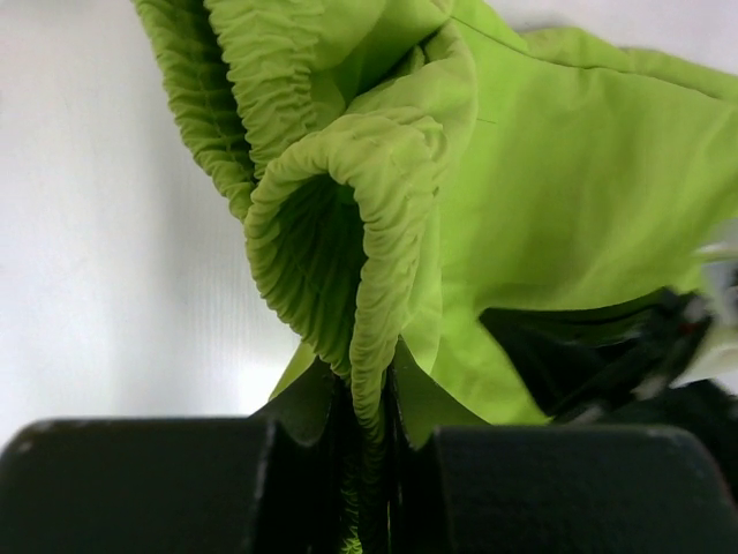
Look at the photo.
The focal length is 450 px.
<question>I want to know how far the gathered elastic waistband at <381, 208> is from the camera. Use mm. Just the number.</question>
<answer>84</answer>
<question>is the point at <119, 126> closer than 600 millimeters to the camera
(Y/N)</question>
<answer>Y</answer>
<question>Could you estimate how far the point at <241, 372> is from the camera? Use mm. Just the number.</question>
<answer>348</answer>
<question>What depth does the camera see the point at <536, 35> at? Use mm. Just the number.</question>
<answer>266</answer>
<question>Quick one: the point at <271, 361> nearer the lens than the point at <239, 465>? (Y/N)</question>
<answer>N</answer>
<question>Tell me the distance between the camera and the point at <600, 66>. Use mm. Just the number.</question>
<answer>280</answer>
<question>Now find how far the point at <600, 66> is from the gathered elastic waistband at <381, 208>. Use mm. Just the number.</question>
<answer>271</answer>
<question>the depth at the point at <686, 141>? Use mm. Just the number.</question>
<answer>304</answer>
